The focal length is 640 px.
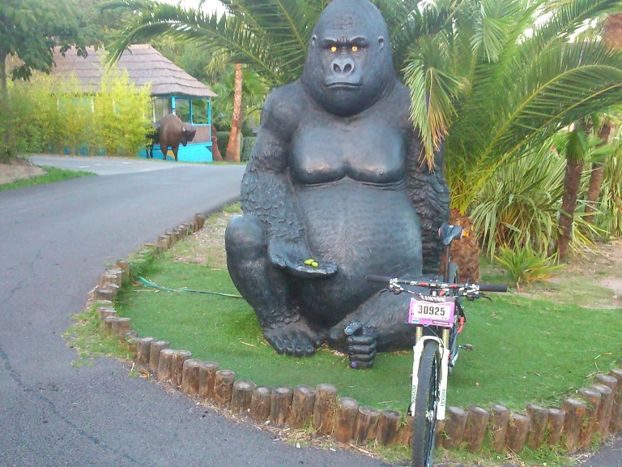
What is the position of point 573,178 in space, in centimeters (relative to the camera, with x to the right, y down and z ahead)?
(308, -64, 754)

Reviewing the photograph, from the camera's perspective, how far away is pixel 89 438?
3.12m

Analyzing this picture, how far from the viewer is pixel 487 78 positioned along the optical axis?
561 cm

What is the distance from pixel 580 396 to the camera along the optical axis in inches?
136

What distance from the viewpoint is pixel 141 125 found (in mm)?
21861

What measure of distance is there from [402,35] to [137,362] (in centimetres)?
365

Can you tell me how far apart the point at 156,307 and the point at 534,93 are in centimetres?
361

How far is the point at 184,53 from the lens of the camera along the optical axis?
113 ft

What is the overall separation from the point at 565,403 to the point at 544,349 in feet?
4.48

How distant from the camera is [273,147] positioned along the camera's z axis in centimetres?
423

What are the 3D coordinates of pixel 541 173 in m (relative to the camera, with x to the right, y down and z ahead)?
(3.01, -0.78, 8.37)

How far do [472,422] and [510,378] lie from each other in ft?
3.17

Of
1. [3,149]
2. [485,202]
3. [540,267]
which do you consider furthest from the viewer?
[3,149]

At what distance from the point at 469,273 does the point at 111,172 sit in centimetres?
1123

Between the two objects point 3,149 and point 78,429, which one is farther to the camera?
point 3,149

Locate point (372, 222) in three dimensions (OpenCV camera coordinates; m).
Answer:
(0.39, -0.07, 4.00)

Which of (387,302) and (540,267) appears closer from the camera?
(387,302)

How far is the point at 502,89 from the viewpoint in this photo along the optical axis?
18.7 feet

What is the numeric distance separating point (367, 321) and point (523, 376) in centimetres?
105

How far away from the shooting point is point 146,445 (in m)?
3.09

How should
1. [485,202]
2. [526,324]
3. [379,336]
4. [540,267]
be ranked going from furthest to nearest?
[485,202] → [540,267] → [526,324] → [379,336]

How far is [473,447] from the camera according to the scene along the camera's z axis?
313 centimetres

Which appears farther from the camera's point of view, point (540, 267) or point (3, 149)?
point (3, 149)
